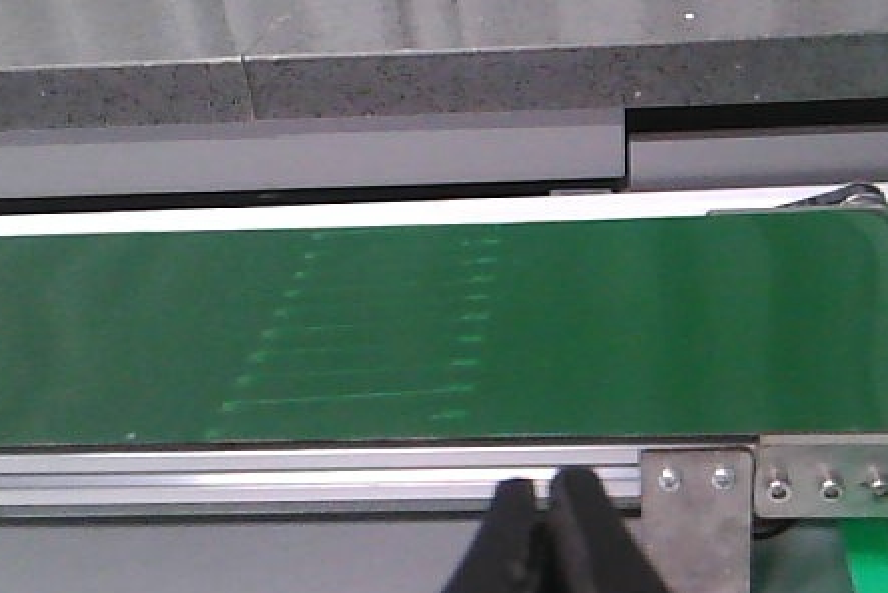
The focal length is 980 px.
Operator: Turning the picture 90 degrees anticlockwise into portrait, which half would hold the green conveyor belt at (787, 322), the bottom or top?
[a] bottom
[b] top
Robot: b
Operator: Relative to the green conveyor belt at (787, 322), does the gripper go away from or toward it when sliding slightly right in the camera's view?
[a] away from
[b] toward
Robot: b
